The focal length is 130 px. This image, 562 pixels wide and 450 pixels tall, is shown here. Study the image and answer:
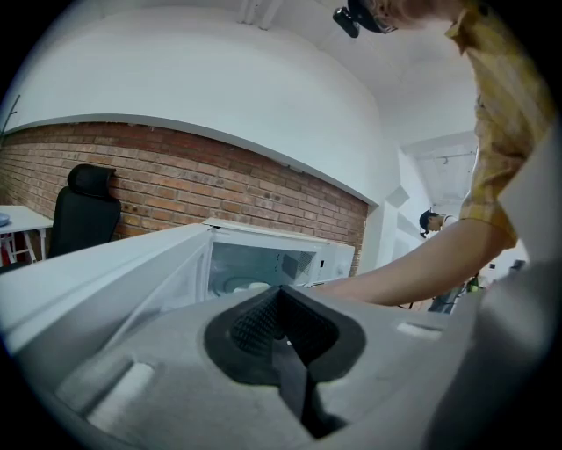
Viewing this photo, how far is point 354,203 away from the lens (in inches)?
47.27

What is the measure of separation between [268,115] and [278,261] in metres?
0.806

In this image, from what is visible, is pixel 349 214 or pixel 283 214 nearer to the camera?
pixel 283 214

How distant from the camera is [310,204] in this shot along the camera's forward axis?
970mm

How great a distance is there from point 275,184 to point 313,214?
36.8 cm

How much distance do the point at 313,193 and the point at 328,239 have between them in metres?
0.406

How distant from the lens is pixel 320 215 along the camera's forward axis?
101.9cm

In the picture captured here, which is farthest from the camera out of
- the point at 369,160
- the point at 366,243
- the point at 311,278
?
the point at 366,243

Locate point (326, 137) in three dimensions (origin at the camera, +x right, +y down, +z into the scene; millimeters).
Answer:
(326, -620, 833)

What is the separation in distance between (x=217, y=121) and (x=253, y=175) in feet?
1.177

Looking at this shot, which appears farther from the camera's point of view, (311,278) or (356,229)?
(356,229)

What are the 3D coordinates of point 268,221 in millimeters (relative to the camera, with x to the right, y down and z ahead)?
(-80, -9, 835)

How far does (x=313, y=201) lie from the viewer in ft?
3.212

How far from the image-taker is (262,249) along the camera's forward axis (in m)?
0.590

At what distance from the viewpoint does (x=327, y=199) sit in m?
1.043

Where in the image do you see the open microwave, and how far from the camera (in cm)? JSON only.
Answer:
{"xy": [262, 256], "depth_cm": 59.3}

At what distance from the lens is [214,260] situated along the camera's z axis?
1.618 feet

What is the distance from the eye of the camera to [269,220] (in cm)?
83.6
